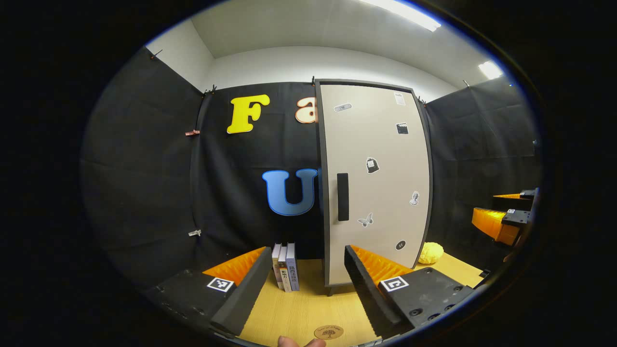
How do the surface at (309, 200) and the tall beige cabinet door near (373, 183) compare, which is closer to the camera?

The tall beige cabinet door near (373, 183).

Depth estimate for the surface at (327, 150), please.

About 437 mm.

checking depth order, the surface at (350, 215) or the surface at (314, 202) nearer the camera?

The surface at (350, 215).

Compute the depth of the surface at (181, 121) in camera coordinates.

About 671 mm.

How far from the camera would you say the surface at (204, 220) is?

About 826 mm.

What's the range from the camera to the surface at (229, 73)?

About 918 mm.

